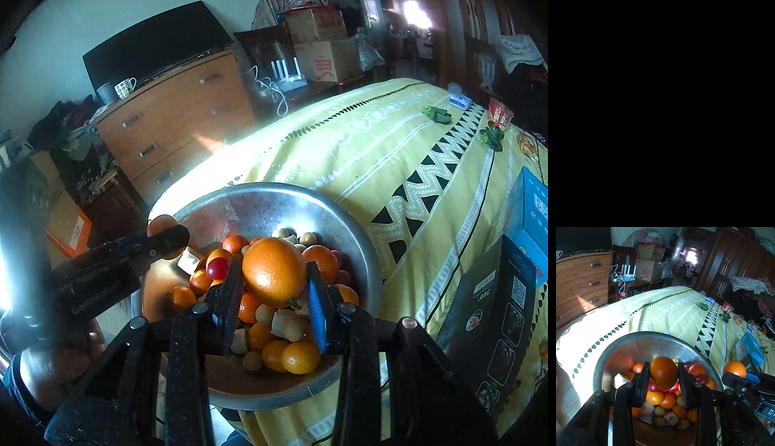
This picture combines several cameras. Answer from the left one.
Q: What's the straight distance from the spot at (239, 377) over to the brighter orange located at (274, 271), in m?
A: 0.165
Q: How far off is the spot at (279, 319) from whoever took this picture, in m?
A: 0.197
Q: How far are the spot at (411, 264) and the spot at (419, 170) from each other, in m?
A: 0.232
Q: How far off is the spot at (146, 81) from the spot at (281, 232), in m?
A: 1.015
